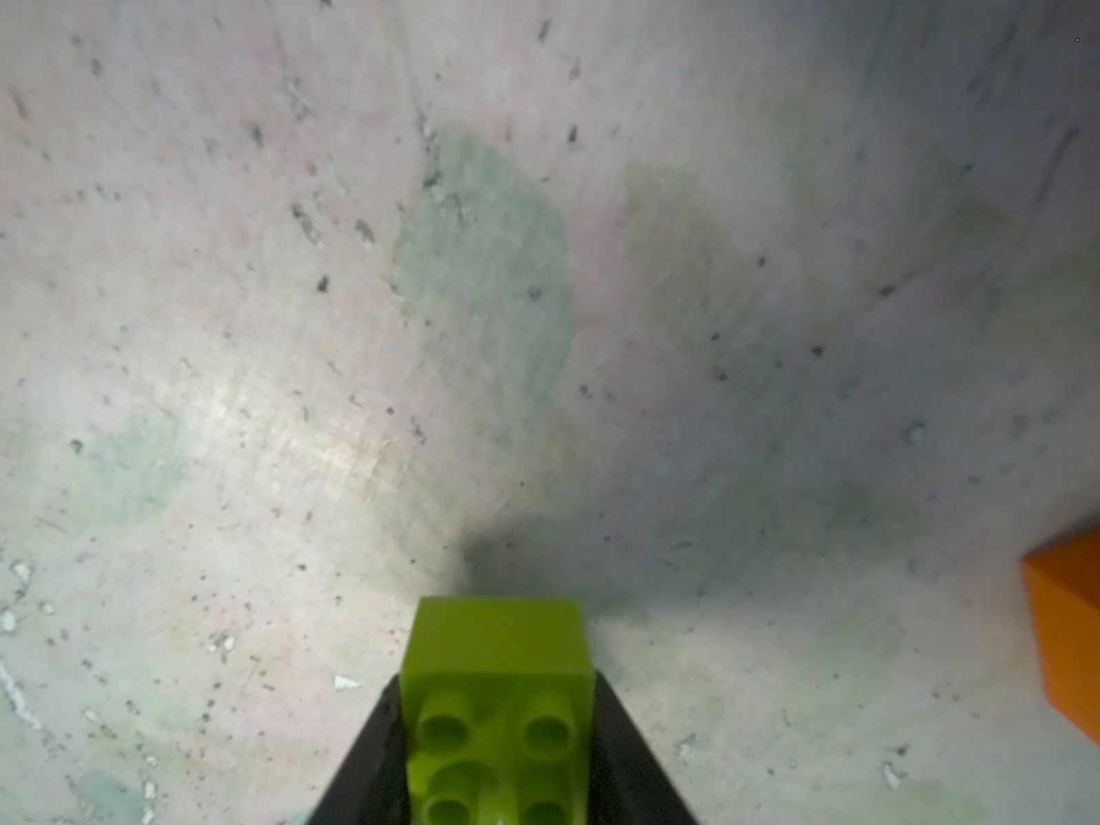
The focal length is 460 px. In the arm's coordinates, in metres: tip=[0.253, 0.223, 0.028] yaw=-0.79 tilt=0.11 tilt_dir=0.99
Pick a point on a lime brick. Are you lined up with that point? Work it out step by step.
Lime brick: pixel (498, 707)
Where the gripper would land: (489, 691)
Offset right in the image ≈ 0.001 m
Offset up in the image ≈ 0.011 m, ignoring height (the point only appears below the landing spot because of the viewpoint)
Image right, in the arm's axes = (cos(yaw), sin(yaw)) = (cos(-0.79), sin(-0.79)) = (0.704, -0.710)
Image up, in the arm's axes = (-sin(yaw), cos(yaw)) = (0.710, 0.704)
Move = offset right × image right + offset up × image up = 0.001 × (0.704, -0.710) + 0.011 × (0.710, 0.704) = (0.009, 0.007) m
Goal = tip + move = (0.253, 0.223) + (0.009, 0.007) = (0.262, 0.230) m
Distance to move = √(0.009² + 0.007²) = 0.011 m
Lined up (within 0.02 m)? 0.011 < 0.02, so yes
